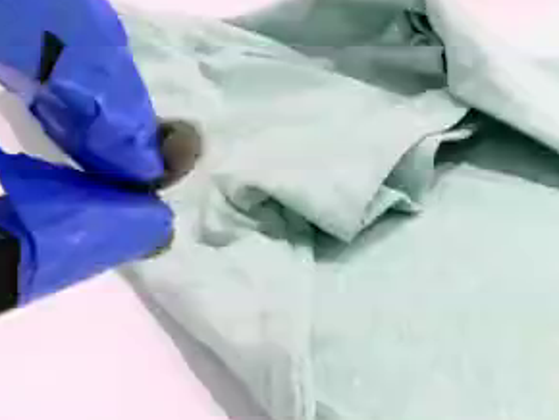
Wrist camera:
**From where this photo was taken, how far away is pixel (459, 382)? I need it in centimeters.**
Around 11.8 cm

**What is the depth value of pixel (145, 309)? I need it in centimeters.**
Around 14.1 cm

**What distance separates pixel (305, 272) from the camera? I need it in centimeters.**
Around 14.1 cm

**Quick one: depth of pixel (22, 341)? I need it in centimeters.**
Around 13.6 cm

